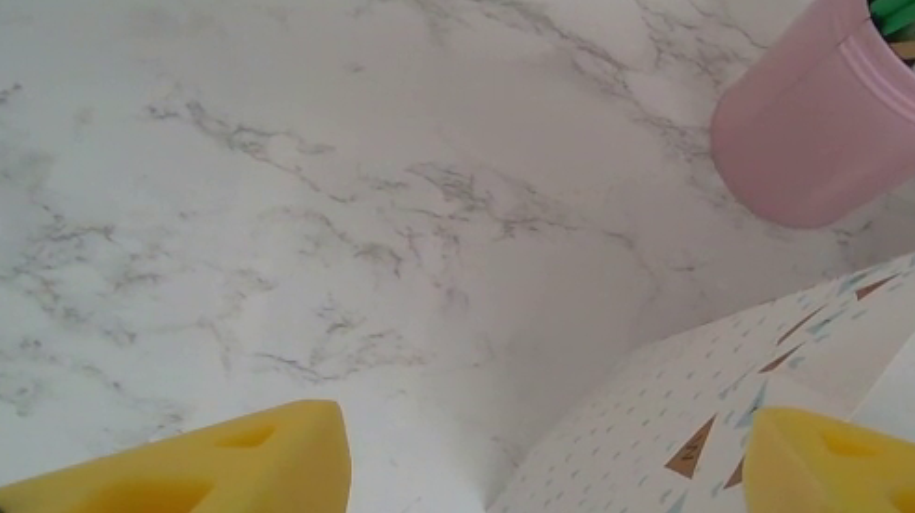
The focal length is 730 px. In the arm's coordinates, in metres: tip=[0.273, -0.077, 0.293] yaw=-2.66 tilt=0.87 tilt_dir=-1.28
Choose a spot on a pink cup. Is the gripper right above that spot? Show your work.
Pink cup: at (832, 121)
Where the gripper would land: (424, 463)
Error right in the picture ~ 0.173 m
Error up in the picture ~ 0.154 m
Picture right, in the arm's axes = (cos(yaw), sin(yaw)) = (cos(-2.66), sin(-2.66)) = (-0.886, -0.463)
Picture up, in the arm's axes = (-sin(yaw), cos(yaw)) = (0.463, -0.886)
Move = error right * picture right + error up * picture up = 0.173 * (-0.886, -0.463) + 0.154 * (0.463, -0.886) = (-0.082, -0.217) m
New position = tip + move = (0.273, -0.077) + (-0.082, -0.217) = (0.191, -0.294) m
Distance to move = sqrt((-0.082)**2 + (-0.217)**2) = 0.232 m
Lined up (within 0.02 m)? 0.232 >= 0.02, so no
